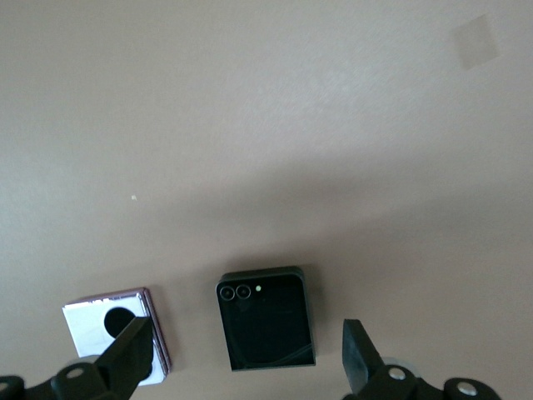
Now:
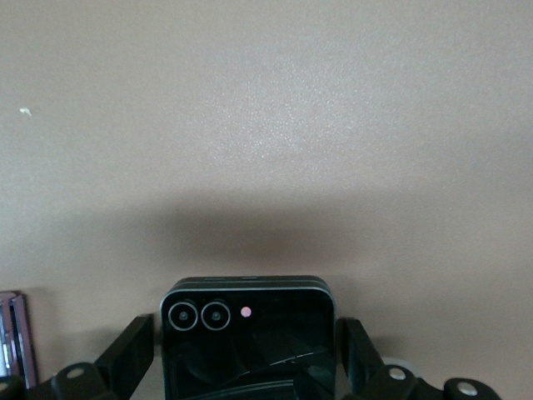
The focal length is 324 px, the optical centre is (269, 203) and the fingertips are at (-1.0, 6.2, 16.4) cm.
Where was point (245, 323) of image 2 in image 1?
[258, 294]
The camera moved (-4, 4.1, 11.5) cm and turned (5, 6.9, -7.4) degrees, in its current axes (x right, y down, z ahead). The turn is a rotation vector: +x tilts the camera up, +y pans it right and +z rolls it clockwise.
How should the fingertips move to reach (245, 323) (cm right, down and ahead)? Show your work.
Match in image 1: (258, 294)
Lens distortion: small
With the camera's turn undone = (258, 294) rotated by (-5, -6.9, 7.4) degrees = (204, 322)
Disparity in x = 204 - 245 = -41 px
Pixels from centre = 204 - 269 = -65 px
Depth = (focal length * move right - pixels from centre * move ahead) / disparity = (324 * (-4) - (-65) * 11.5) / (-41) = (-1296 - (-747.5)) / (-41) = -548.5 / (-41) = 13.4 cm
Right of the camera = (x - centre x) * depth / focal length = (245 - 269) * 13.4 / 324 = -1.0 cm
Down from the camera = (y - centre y) * depth / focal length = (323 - 203) * 13.4 / 324 = 5.0 cm
Offset = (right, down, depth) - fingertips = (-1.0, 5.0, 13.4) - (-1.0, 6.2, 16.4) = (0.0, -1.2, -3.0) cm
Between the fingers? maybe
